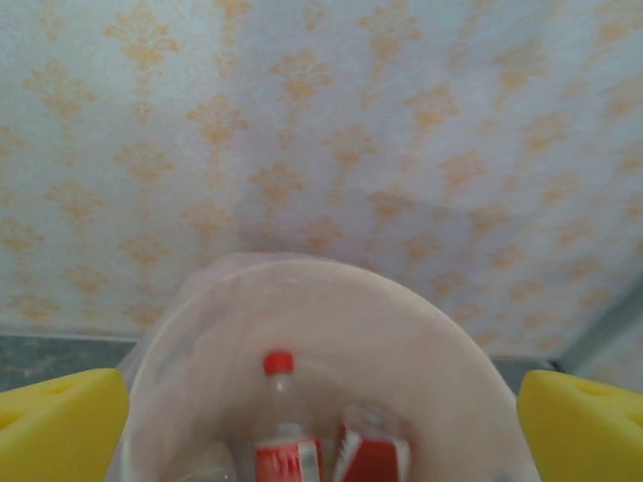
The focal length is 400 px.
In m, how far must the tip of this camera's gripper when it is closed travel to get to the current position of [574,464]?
0.05

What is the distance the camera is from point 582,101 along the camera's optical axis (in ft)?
1.40

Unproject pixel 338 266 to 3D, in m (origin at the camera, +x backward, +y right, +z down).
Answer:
(-0.346, 0.019, 0.022)

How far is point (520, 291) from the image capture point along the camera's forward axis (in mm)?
635

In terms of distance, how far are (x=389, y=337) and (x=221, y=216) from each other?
9.52 inches

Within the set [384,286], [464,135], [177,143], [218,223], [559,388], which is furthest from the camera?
[218,223]

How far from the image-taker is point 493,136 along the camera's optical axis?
44.4 centimetres

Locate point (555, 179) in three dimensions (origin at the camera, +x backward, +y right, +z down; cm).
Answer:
(-49.4, 30.1, -7.9)

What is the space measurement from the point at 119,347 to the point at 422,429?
42.7cm

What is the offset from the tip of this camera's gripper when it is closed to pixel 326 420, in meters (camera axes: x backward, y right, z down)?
(-0.324, 0.009, 0.155)

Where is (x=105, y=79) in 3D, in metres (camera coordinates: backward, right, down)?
(-0.358, -0.193, -0.148)

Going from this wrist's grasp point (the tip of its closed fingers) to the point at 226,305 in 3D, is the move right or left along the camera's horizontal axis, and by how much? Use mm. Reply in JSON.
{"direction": "left", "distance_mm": 74}

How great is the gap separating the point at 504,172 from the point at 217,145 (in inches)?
13.36

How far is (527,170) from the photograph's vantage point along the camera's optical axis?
480mm

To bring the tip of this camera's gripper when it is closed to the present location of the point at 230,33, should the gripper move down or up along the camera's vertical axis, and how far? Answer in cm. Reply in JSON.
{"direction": "up", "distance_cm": 21.8}

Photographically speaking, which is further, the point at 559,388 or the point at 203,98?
the point at 203,98

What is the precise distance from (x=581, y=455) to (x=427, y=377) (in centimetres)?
28.5

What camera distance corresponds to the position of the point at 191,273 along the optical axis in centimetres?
52.5

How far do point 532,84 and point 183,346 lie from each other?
420mm

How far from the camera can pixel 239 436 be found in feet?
1.29

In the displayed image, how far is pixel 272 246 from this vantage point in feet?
1.68

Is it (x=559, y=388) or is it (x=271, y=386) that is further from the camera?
(x=271, y=386)

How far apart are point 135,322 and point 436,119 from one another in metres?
0.49

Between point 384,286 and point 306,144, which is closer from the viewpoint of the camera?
point 384,286

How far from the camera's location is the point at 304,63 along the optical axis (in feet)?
1.21

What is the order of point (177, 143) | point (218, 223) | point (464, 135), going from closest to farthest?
point (177, 143) < point (464, 135) < point (218, 223)

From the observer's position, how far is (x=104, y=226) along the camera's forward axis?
0.46m
